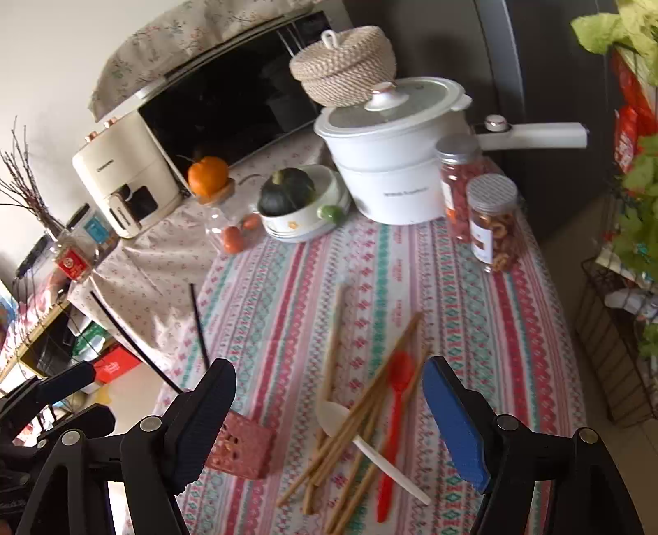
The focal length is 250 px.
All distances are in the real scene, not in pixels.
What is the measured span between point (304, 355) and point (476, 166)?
33.2 cm

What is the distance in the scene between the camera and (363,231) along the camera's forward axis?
514mm

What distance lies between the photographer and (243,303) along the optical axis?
1.661 ft

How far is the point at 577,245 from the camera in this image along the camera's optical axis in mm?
619

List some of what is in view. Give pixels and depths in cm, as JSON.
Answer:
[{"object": "pink box", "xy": [243, 449], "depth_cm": 28.0}, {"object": "wooden chopsticks", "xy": [350, 416], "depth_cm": 30.2}]

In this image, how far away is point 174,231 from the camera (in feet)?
2.37

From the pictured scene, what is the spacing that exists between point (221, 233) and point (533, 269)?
1.902 ft

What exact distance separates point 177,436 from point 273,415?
31.4cm

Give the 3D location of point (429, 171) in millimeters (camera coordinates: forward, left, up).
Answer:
(384, -139, 145)

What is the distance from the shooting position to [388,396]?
0.32 m

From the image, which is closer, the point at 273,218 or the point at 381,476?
the point at 381,476

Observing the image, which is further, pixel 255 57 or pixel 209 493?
pixel 255 57

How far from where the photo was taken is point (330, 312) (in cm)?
42.8

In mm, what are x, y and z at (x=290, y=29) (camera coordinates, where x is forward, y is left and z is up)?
(482, 84, 534)

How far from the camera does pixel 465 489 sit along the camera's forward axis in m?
0.21

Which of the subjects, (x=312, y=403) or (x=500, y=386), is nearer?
(x=500, y=386)

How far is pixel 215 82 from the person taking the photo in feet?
1.67

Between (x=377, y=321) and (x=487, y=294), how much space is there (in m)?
0.15
